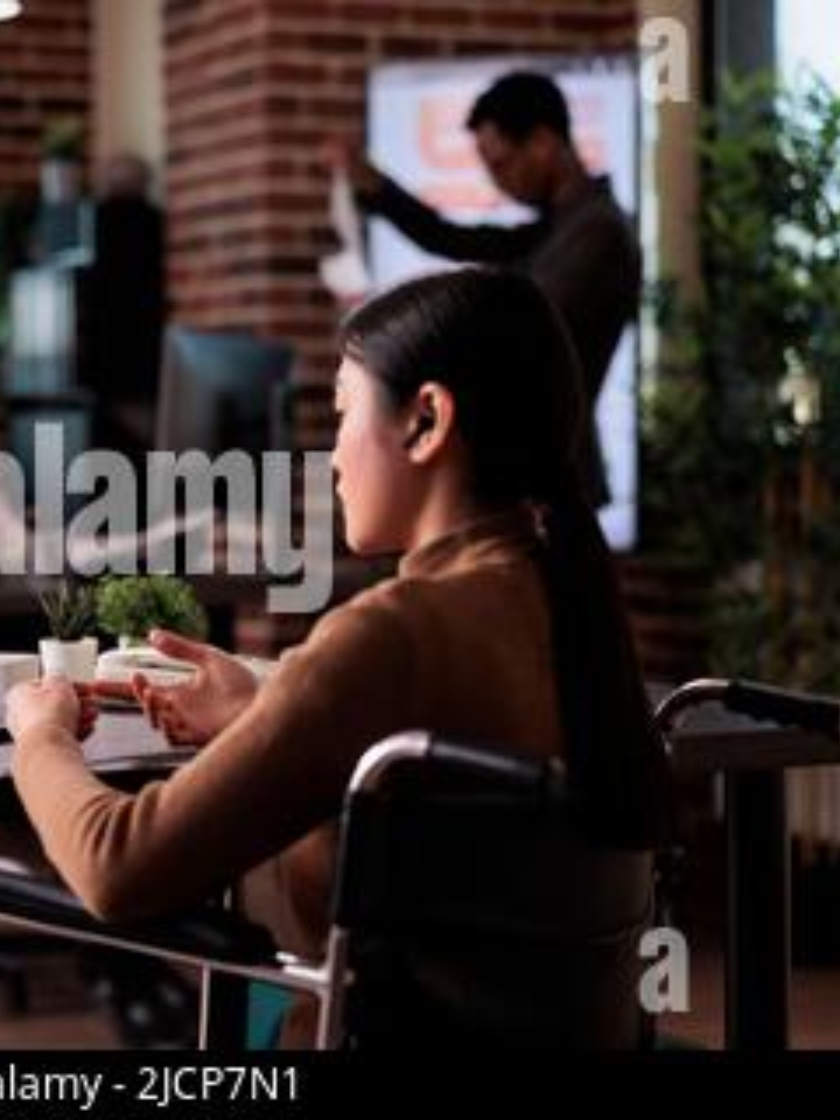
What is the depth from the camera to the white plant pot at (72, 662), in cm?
268.8
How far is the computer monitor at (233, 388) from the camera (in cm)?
446.1
